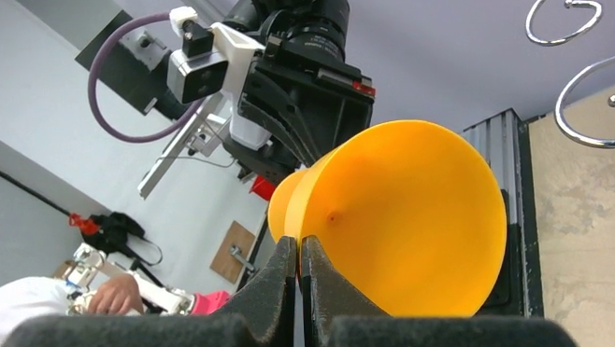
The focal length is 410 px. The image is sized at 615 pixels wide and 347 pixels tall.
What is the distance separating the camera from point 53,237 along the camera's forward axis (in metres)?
2.402

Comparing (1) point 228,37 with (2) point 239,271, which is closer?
(1) point 228,37

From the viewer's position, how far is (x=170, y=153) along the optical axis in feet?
3.927

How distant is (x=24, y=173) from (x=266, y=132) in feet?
7.782

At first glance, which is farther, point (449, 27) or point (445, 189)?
point (449, 27)

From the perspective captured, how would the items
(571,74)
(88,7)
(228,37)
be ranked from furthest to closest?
(88,7)
(571,74)
(228,37)

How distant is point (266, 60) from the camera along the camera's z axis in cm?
31.7

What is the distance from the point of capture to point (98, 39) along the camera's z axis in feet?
3.576

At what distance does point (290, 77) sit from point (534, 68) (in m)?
0.546

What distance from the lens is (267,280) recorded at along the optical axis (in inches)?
3.77

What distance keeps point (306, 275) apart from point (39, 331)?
74 mm

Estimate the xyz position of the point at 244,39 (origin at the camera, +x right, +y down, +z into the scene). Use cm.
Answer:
(-5.0, -10.6, 32.7)

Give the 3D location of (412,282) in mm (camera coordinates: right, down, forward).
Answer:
(45, 47, 173)

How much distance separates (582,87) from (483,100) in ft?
0.500

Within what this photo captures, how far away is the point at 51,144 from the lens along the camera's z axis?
235.3 centimetres

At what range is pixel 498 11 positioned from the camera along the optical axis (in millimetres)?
639

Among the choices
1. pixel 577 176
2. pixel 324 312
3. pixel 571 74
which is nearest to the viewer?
pixel 324 312

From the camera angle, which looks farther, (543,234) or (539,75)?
(539,75)

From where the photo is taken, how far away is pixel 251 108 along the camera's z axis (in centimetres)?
33.5

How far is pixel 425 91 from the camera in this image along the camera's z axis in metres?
0.781

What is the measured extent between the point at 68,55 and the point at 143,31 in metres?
1.855

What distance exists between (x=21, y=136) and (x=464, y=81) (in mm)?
2424

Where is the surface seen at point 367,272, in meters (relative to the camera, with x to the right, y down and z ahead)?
(0.027, 0.044, 0.177)
